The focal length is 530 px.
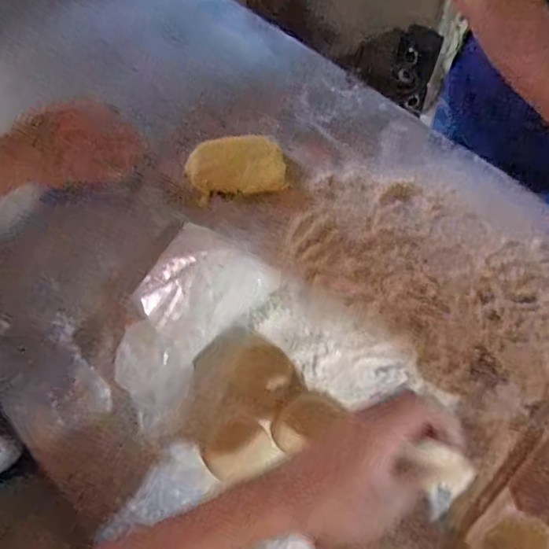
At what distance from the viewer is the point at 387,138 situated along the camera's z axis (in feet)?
2.39

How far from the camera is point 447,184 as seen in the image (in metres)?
0.69

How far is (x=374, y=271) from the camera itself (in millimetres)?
613

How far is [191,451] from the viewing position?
0.50m

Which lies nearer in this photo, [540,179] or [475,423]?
[475,423]

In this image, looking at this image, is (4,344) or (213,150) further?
(213,150)

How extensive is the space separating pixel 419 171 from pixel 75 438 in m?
0.51

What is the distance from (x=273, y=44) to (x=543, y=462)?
0.67m

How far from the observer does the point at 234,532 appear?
34.3cm

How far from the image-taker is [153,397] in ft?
1.56

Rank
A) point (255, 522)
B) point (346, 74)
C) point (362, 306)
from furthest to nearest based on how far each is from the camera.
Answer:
point (346, 74), point (362, 306), point (255, 522)

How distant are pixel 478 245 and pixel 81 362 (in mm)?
467

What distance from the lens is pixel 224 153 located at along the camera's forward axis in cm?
67.9

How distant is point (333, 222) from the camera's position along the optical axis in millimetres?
643

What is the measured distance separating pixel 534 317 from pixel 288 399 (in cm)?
29.2

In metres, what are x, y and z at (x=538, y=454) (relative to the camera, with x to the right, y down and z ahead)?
(0.246, 0.167, 0.498)

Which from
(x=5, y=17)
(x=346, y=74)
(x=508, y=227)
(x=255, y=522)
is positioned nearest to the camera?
(x=255, y=522)

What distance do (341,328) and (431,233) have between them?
180 mm

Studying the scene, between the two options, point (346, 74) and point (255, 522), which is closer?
point (255, 522)

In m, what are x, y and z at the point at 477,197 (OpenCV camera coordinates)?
(0.256, -0.098, 0.674)

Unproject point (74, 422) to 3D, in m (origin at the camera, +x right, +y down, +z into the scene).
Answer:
(-0.193, 0.143, 0.515)

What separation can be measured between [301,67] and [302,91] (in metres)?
0.05

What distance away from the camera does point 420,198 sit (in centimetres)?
67.6
